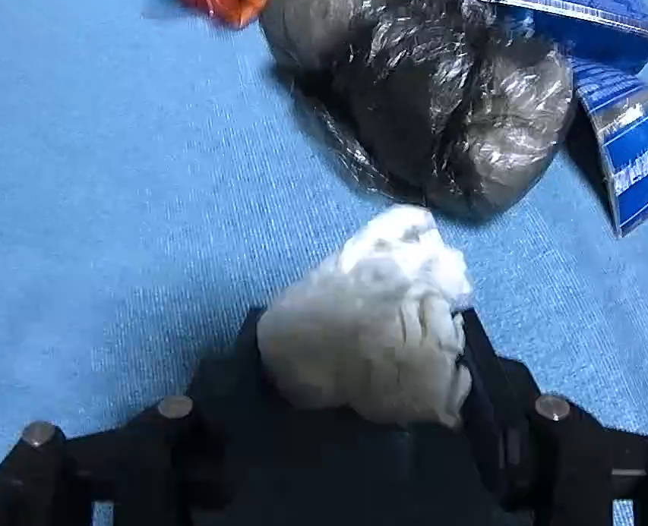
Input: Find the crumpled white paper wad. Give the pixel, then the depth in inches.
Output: (374, 310), 3.8 inches
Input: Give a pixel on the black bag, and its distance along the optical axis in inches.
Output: (435, 89), 4.9 inches
